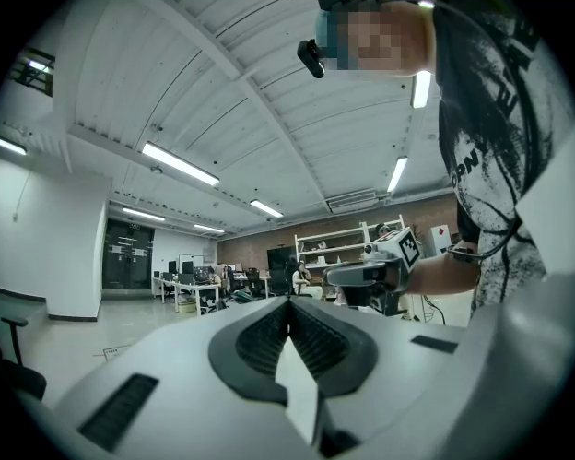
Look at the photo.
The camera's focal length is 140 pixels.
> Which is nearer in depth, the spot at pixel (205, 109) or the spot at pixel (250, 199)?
the spot at pixel (205, 109)
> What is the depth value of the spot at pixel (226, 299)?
about 416 centimeters
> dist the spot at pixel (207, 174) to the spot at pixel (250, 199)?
about 173 centimeters
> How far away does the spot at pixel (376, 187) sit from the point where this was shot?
about 333 centimeters
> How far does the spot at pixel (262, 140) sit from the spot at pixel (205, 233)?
about 471 centimeters
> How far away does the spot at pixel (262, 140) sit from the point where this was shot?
about 184 centimeters
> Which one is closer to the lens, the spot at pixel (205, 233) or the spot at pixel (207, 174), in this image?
the spot at pixel (207, 174)
